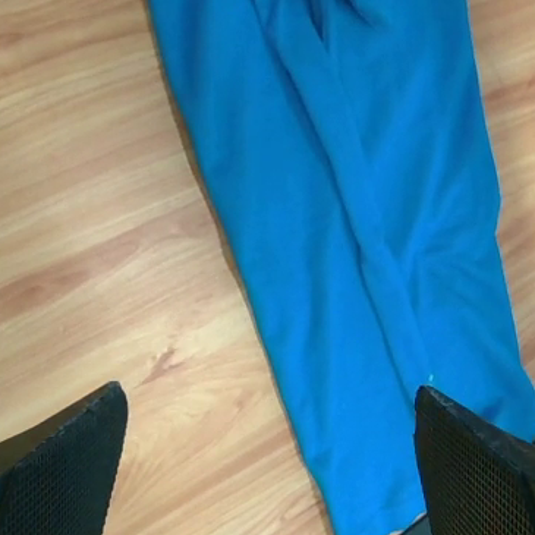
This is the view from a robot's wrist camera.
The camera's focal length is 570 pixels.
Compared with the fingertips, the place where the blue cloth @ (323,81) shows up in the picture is higher.
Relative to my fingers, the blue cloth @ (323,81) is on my right.
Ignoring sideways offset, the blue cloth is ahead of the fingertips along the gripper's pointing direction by 20 cm.
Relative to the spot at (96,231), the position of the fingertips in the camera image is lower.
